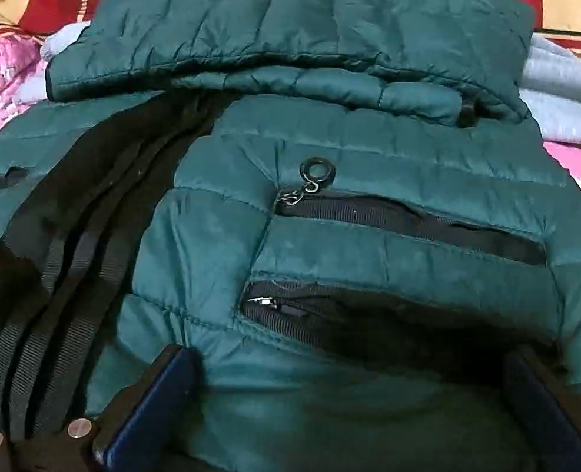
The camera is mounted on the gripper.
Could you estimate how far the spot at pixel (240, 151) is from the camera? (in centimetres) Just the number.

16.0

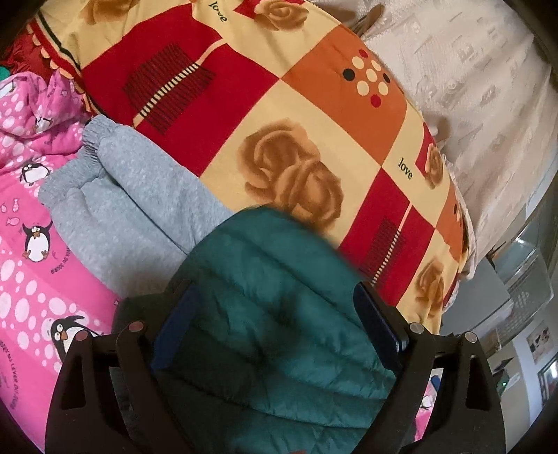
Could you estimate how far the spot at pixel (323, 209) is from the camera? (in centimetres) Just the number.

36.9

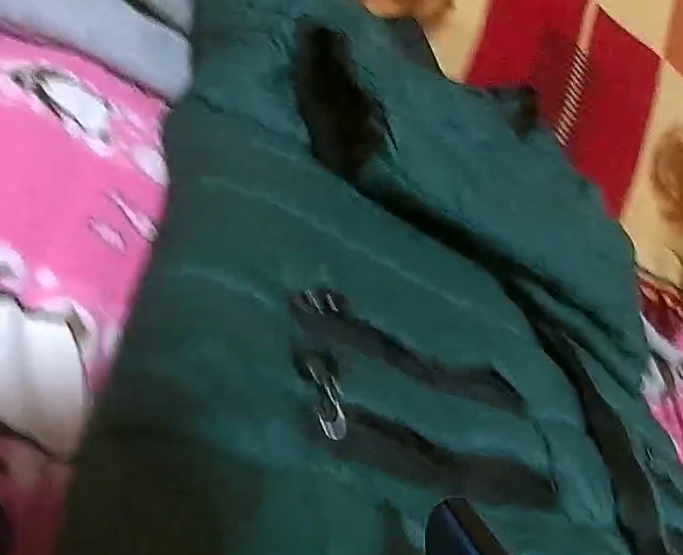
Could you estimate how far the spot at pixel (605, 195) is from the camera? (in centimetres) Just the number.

62.2

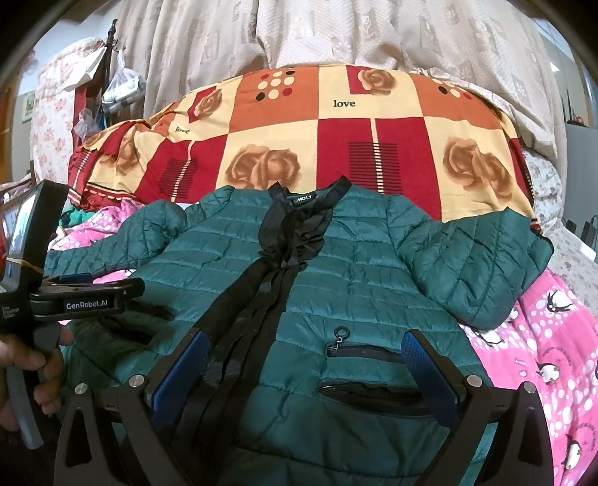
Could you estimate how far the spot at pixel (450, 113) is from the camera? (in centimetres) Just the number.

40.0

